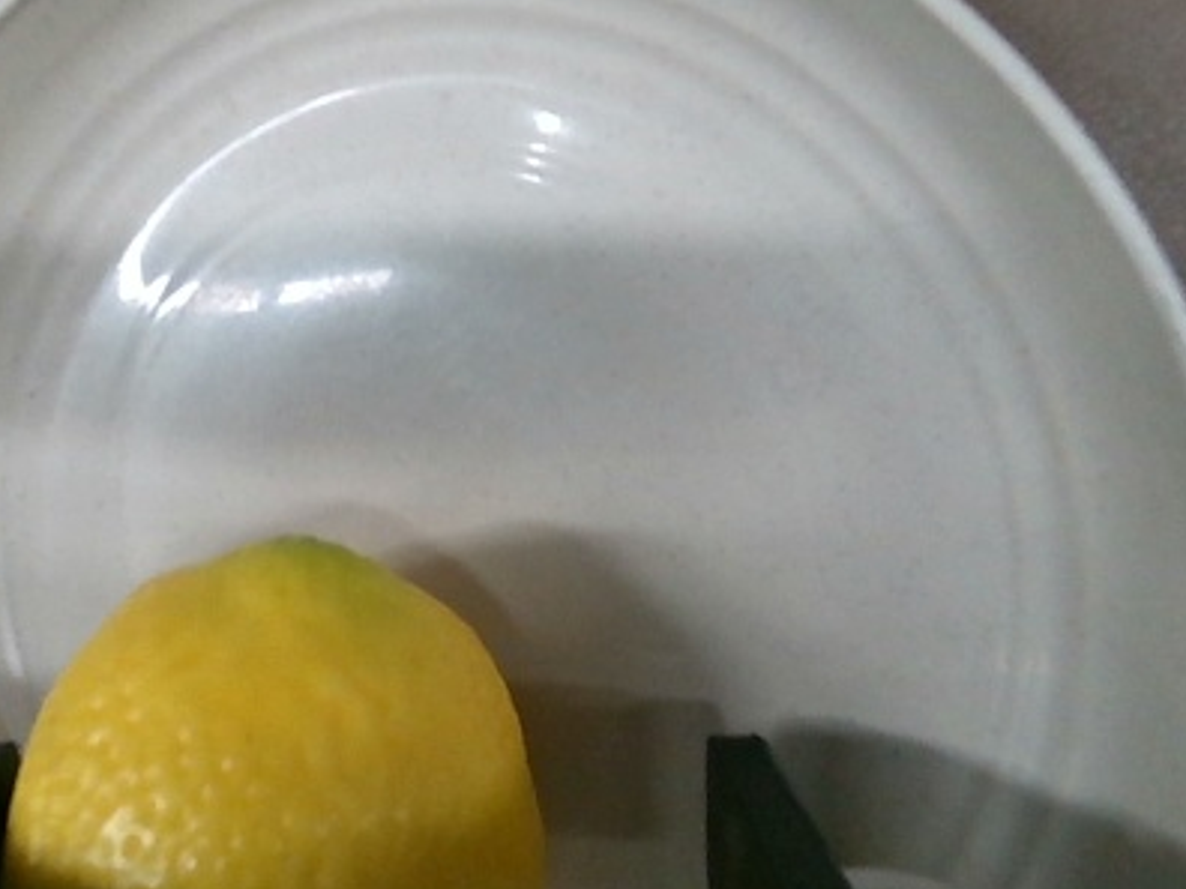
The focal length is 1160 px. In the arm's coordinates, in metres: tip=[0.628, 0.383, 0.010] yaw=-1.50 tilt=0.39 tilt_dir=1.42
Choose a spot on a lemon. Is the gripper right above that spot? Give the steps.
Lemon: pixel (277, 812)
Where the gripper would land: (368, 755)
Error right in the image ≈ 0.011 m, after correcting for the viewing angle (in raw pixels, the point is left of the landing spot)
Error up in the image ≈ 0.011 m, after correcting for the viewing angle (in raw pixels, the point is below the landing spot)
Image right, in the arm's axes = (cos(yaw), sin(yaw)) = (cos(-1.50), sin(-1.50)) = (0.071, -0.997)
Image up, in the arm's axes = (-sin(yaw), cos(yaw)) = (0.997, 0.071)
Move = error right * image right + error up * image up = 0.011 * (0.071, -0.997) + 0.011 * (0.997, 0.071) = (0.012, -0.010) m
Goal = tip + move = (0.628, 0.383) + (0.012, -0.010) = (0.640, 0.373) m
Length of the move = sqrt(0.012^2 + (-0.010)^2) = 0.016 m
Lined up (within 0.02 m)? 0.016 < 0.02, so yes
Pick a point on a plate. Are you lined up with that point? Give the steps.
Plate: pixel (678, 363)
Where the gripper would land: (368, 755)
Error right in the image ≈ 0.042 m
Error up in the image ≈ 0.055 m
Image right, in the arm's axes = (cos(yaw), sin(yaw)) = (cos(-1.50), sin(-1.50)) = (0.071, -0.997)
Image up, in the arm's axes = (-sin(yaw), cos(yaw)) = (0.997, 0.071)
Move = error right * image right + error up * image up = 0.042 * (0.071, -0.997) + 0.055 * (0.997, 0.071) = (0.058, -0.038) m
Goal = tip + move = (0.628, 0.383) + (0.058, -0.038) = (0.686, 0.345) m
Length of the move = sqrt(0.058^2 + (-0.038)^2) = 0.069 m
Lined up (within 0.02 m)? 0.069 >= 0.02, so no
